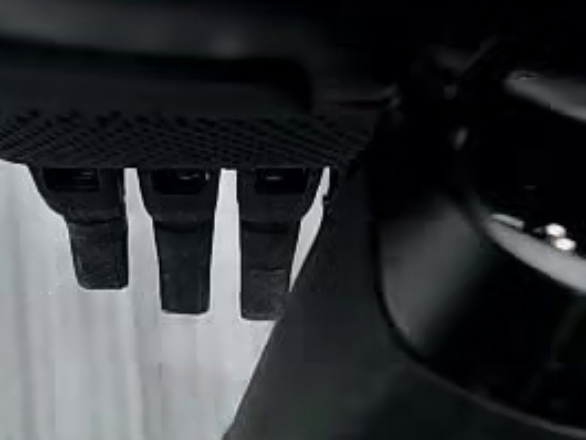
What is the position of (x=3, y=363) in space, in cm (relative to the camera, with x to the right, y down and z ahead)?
(-25.3, 12.5, 55.5)

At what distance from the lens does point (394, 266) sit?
6.0 centimetres

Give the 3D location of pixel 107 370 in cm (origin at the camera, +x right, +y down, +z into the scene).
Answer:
(-16.6, 13.4, 57.4)

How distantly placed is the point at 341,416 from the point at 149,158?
1.63 inches

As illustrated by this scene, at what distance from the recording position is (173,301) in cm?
17.3

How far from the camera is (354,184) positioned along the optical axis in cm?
6.7

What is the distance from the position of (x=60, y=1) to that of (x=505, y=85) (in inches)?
1.43

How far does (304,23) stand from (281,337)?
0.120 feet

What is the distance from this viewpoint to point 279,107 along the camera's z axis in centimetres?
6.4

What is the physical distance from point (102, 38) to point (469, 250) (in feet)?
0.11

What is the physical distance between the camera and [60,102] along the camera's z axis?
66mm

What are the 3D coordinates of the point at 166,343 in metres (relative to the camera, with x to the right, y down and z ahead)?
(-0.115, 0.112, 0.591)

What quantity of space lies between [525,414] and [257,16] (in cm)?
4.0

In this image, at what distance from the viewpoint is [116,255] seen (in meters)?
0.15

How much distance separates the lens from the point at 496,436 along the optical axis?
61 mm

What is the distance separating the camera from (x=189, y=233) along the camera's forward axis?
0.459 ft

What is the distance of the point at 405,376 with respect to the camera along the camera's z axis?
6.0 cm
